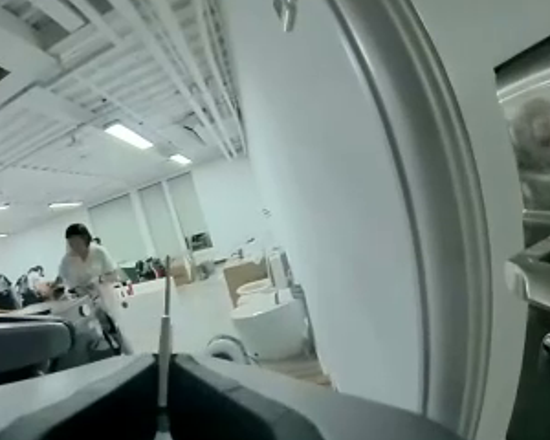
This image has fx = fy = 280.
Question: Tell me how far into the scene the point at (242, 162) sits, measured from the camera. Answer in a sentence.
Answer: The range from the camera to the point at (242, 162) is 4.18 m.

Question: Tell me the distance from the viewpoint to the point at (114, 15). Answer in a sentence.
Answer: The camera is separated from the point at (114, 15) by 1.20 m.

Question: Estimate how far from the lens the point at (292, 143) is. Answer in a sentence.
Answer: Relative to the camera, the point at (292, 143) sits at a depth of 1.12 m.

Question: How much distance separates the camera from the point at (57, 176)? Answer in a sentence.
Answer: The picture puts the point at (57, 176) at a depth of 2.71 m.

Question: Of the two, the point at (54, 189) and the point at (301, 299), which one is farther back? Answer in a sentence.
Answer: Comparing the point at (301, 299) and the point at (54, 189), the more distant object is the point at (54, 189).

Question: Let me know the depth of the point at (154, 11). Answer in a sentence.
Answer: From the viewpoint of this photo, the point at (154, 11) is 1.24 m away.

